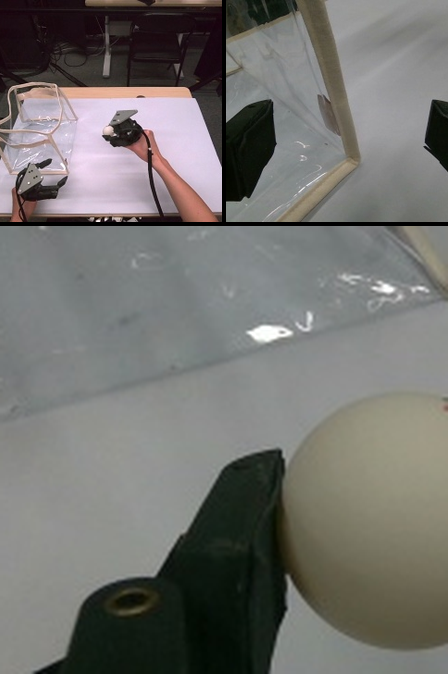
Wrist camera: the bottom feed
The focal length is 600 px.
[request] For the bag near x=139, y=257 and the ball near x=402, y=520, whose distance to the camera is larger? Answer in JSON.
[reply] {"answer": "bag"}
[request] Taking depth into account, what's the distance between the spot at pixel x=391, y=666 and the bag near x=139, y=257? Measure in millimeters. Answer in JSON.
[reply] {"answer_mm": 223}
[request] If I'm looking through this camera, how far away is the spot at pixel x=377, y=241? Measure in millimeters. Answer in JSON.
[reply] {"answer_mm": 317}
